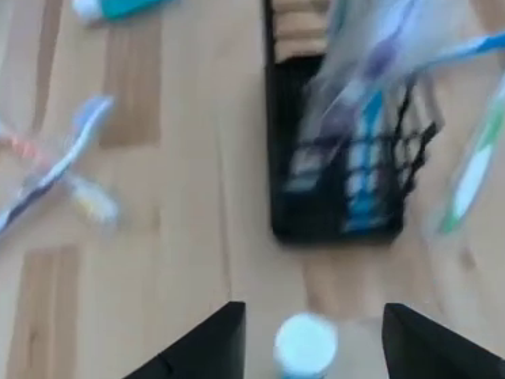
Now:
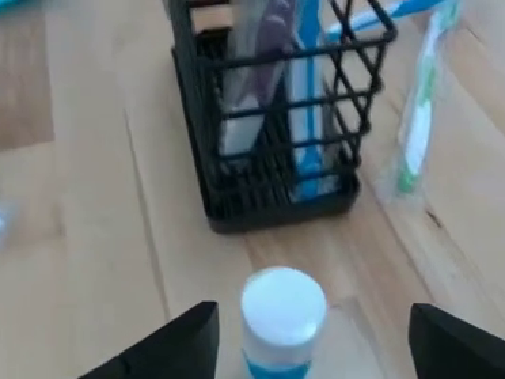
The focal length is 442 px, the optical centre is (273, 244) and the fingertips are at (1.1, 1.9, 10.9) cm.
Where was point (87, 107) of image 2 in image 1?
[188, 116]
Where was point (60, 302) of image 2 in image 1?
[152, 283]
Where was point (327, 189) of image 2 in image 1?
[375, 224]
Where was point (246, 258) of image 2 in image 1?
[299, 271]
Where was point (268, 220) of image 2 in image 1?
[321, 242]
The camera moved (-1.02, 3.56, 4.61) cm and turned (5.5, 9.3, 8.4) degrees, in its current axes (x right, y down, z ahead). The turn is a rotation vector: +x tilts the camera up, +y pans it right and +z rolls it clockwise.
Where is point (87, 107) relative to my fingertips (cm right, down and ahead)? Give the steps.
In image 1: (188, 116)
Lens distortion: small
With the camera's turn undone = (188, 116) rotated by (-5.5, -9.3, -8.4) degrees = (98, 175)
Disparity in y = 175 - 107 = 68 px
Pixels from centre = 175 - 244 = -69 px
Depth = (focal length × move down - pixels from centre × move ahead) / disparity = (442 × 3.56 - (-69) × 4.61) / 68 = (1573.52 - (-318.09)) / 68 = 1891.61 / 68 = 27.8 cm
Right of the camera = (x - centre x) × depth / focal length = (87 - 273) × 27.8 / 442 = -11.7 cm
Down from the camera = (y - centre y) × depth / focal length = (107 - 244) × 27.8 / 442 = -8.6 cm
Offset = (right, down, depth) - fingertips = (-11.7, -8.6, 27.8) - (1.1, 1.9, 10.9) = (-12.8, -10.5, 16.9) cm
Between the fingers? no
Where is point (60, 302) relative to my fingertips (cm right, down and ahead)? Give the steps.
In image 1: (152, 283)
Lens distortion: small
With the camera's turn undone = (152, 283) rotated by (-5.5, -9.3, -8.4) degrees = (79, 354)
Disparity in y = 354 - 302 = 52 px
Pixels from centre = 354 - 244 = 110 px
Depth = (focal length × move down - pixels from centre × move ahead) / disparity = (442 × 3.56 - 110 × 4.61) / 52 = (1573.52 - 507.1) / 52 = 1066.42 / 52 = 20.5 cm
Right of the camera = (x - centre x) × depth / focal length = (60 - 273) × 20.5 / 442 = -9.9 cm
Down from the camera = (y - centre y) × depth / focal length = (302 - 244) × 20.5 / 442 = 2.7 cm
Offset = (right, down, depth) - fingertips = (-9.9, 2.7, 20.5) - (1.1, 1.9, 10.9) = (-11.0, 0.8, 9.6) cm
Between the fingers? no
